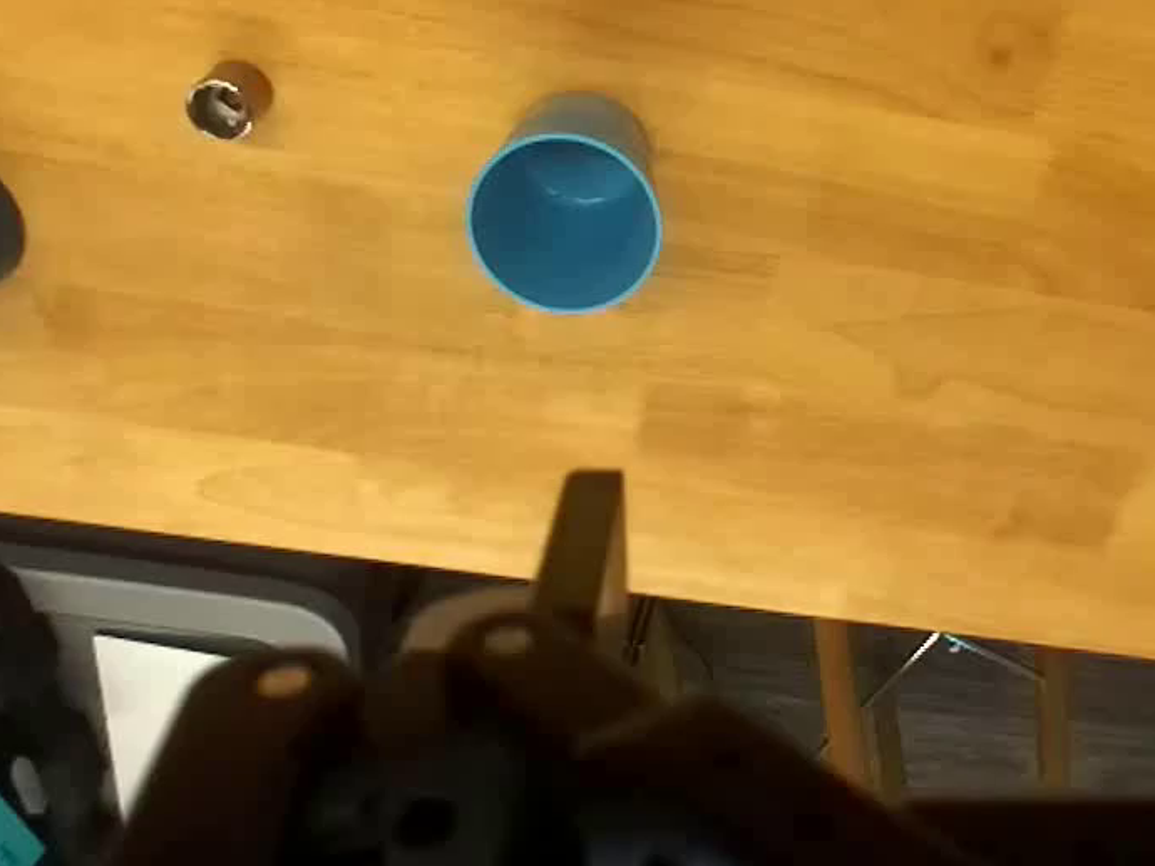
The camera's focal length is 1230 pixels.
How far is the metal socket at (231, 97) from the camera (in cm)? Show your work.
Actual size ≈ 3.5 cm
Edges: (199, 130), (259, 71)
Size in pixels = √((259 - 199)² + (130 - 71)²) = 84 px
Distance = focal length × actual size / size in pixels = 1230 × 3.5 / 84 = 51.2 cm
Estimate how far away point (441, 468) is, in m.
0.648
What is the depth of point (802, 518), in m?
0.665
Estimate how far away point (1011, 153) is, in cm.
55.4
